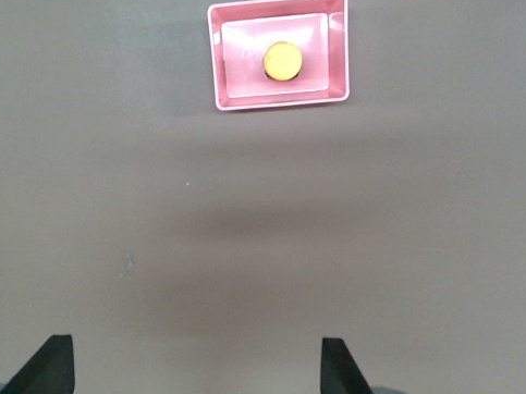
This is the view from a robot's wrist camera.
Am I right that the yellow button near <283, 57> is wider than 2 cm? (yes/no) yes
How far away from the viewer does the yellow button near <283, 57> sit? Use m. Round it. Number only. 0.43
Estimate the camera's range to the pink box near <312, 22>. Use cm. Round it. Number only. 50
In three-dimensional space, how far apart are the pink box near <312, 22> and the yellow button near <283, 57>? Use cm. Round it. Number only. 10
